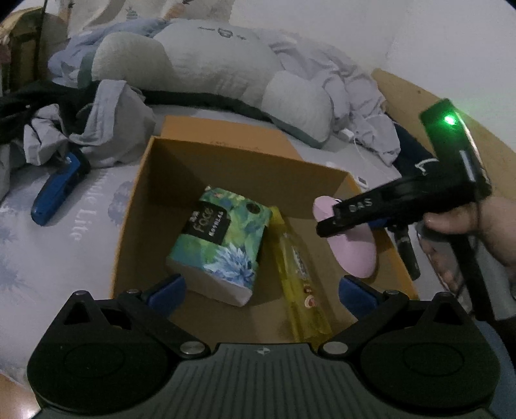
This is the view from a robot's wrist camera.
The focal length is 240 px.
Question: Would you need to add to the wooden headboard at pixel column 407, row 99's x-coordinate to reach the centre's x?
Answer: no

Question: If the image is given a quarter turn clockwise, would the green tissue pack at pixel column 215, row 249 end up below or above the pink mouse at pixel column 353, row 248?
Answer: above

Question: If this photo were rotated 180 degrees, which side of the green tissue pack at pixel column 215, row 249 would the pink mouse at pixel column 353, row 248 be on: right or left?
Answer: left

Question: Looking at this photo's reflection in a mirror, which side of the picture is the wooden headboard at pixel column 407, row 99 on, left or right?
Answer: left

